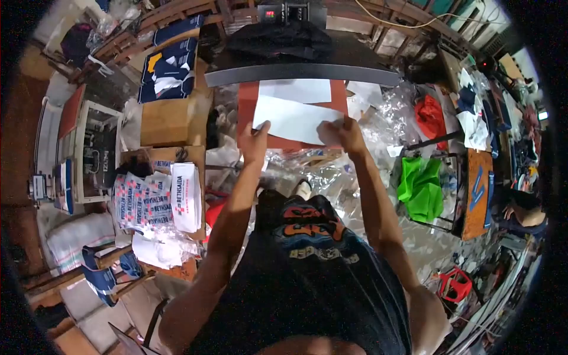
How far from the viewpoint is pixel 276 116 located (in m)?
0.49

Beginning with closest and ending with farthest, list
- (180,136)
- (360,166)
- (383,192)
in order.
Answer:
1. (383,192)
2. (360,166)
3. (180,136)

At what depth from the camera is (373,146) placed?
4.479 feet

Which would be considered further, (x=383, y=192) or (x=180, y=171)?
(x=180, y=171)

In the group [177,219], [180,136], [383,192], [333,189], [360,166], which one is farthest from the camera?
[333,189]

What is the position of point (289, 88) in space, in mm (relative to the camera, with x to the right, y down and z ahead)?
(48, -294, 593)

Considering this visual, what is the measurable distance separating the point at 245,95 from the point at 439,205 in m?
1.82

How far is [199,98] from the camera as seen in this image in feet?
3.75

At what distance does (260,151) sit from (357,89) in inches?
52.53

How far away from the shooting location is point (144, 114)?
0.86m

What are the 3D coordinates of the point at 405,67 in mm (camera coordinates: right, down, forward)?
(1289, -1046, 1235)

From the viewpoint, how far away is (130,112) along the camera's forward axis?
1431 mm

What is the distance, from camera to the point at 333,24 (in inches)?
51.74

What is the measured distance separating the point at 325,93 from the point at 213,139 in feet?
3.24

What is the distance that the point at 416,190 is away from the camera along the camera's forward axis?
1.19m

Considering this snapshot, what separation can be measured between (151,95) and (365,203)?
1.19 m

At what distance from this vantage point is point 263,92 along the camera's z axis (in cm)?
60.1

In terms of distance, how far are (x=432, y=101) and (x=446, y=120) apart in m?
0.21

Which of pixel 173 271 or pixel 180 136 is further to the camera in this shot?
pixel 180 136

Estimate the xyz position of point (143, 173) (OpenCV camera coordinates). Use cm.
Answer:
(-65.5, 0.4, 72.4)

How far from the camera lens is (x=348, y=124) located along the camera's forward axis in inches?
17.25

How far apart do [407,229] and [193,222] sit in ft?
5.76

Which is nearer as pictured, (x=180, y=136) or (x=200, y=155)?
(x=200, y=155)
